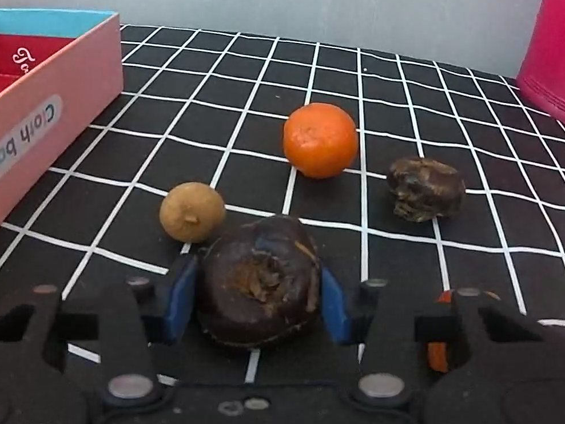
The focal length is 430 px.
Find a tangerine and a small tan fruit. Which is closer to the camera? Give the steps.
Tangerine: pixel (319, 141), depth ≈ 20.9 cm
Small tan fruit: pixel (192, 212), depth ≈ 17.2 cm
Comparison: 17.2 < 20.9
Answer: small tan fruit
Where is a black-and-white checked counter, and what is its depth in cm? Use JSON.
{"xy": [554, 232], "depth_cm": 20.2}
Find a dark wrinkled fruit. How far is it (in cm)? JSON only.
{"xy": [259, 289], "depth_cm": 12.2}
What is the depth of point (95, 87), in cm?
25.0
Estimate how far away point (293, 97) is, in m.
0.305
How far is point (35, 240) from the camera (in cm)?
17.5
